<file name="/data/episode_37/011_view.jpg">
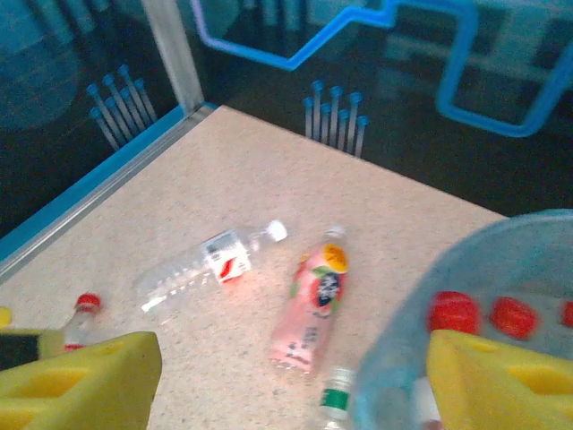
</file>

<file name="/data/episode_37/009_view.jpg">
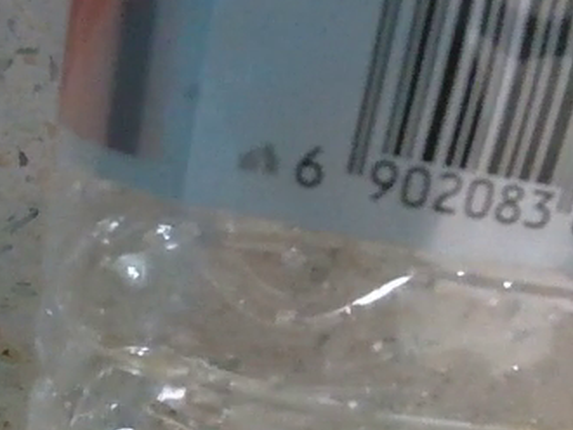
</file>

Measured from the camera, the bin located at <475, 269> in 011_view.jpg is 0.24 m away.
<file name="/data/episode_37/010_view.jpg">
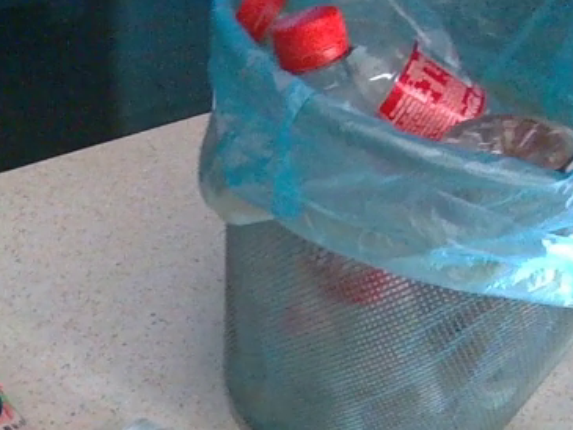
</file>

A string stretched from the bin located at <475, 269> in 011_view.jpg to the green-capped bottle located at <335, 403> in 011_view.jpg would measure 0.23 m.
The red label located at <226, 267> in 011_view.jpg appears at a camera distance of 0.49 m.
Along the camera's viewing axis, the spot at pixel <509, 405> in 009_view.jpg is 0.12 m out.
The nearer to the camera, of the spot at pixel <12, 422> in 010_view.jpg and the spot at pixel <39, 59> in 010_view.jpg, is the spot at pixel <12, 422> in 010_view.jpg.
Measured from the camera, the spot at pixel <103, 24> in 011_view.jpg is 0.61 m away.
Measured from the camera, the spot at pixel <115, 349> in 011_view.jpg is 0.08 m away.
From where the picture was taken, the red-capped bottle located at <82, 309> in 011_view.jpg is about 0.48 m away.
